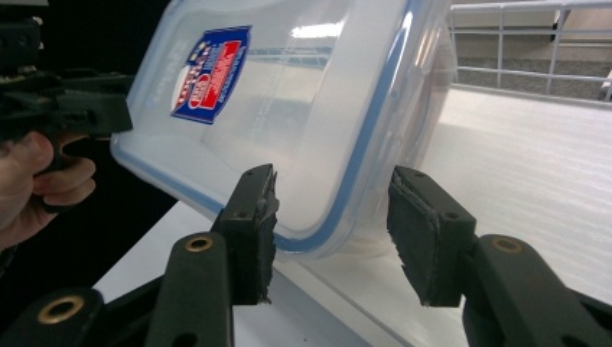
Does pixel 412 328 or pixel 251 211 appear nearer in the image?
pixel 251 211

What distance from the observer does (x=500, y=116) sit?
1.327 ft

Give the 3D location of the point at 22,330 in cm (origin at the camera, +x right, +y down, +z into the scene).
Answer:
(-4.1, 2.3, 4.6)

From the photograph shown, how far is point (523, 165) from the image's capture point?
0.35 metres

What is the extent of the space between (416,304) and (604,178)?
0.733 ft

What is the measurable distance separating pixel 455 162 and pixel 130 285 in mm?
516

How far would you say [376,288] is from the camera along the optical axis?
32.9cm

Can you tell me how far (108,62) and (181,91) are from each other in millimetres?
1033

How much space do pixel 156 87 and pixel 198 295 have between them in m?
0.24

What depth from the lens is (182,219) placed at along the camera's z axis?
21.72 inches

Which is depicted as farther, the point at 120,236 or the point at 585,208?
the point at 120,236

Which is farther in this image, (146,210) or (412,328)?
(146,210)

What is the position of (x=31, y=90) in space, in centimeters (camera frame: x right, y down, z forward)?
(-19.7, -5.9, 22.3)

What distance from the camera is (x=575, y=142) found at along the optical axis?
1.124 feet

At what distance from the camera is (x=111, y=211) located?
123.0cm

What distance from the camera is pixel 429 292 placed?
7.6cm

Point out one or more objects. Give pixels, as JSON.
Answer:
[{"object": "container", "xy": [296, 114]}]

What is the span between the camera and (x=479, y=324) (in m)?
0.06
